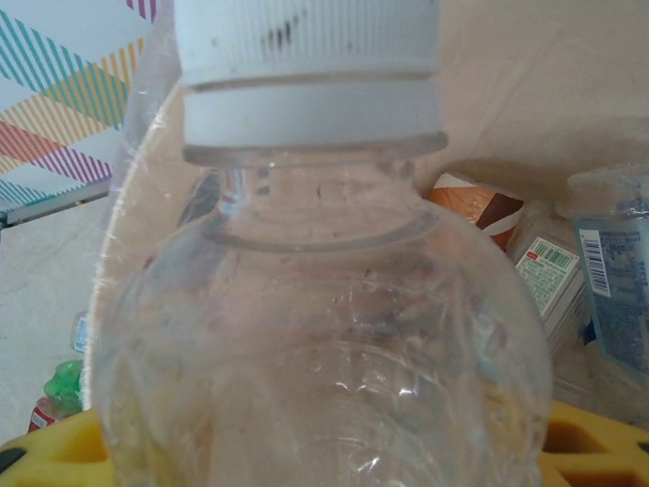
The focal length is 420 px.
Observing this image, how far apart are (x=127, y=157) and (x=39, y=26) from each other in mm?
310

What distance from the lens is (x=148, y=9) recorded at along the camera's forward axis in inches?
13.45

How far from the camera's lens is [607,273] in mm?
195

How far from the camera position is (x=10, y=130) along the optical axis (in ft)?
1.643

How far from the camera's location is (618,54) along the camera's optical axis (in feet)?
0.546

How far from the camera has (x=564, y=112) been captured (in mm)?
214

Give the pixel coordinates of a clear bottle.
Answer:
(321,339)

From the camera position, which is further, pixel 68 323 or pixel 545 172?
pixel 68 323

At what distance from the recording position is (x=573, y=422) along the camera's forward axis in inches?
2.67

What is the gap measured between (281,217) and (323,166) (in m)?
0.012

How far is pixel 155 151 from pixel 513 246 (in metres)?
0.217

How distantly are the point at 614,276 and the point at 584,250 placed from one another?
0.064 ft

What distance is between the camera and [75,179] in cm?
64.9

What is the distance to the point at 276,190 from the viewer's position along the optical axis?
0.074 m

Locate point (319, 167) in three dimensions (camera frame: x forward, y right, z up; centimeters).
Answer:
(7.2, -0.1, 1.3)

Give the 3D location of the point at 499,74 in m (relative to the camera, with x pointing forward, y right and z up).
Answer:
(0.195, 0.081, 0.079)

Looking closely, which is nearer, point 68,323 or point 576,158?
point 576,158
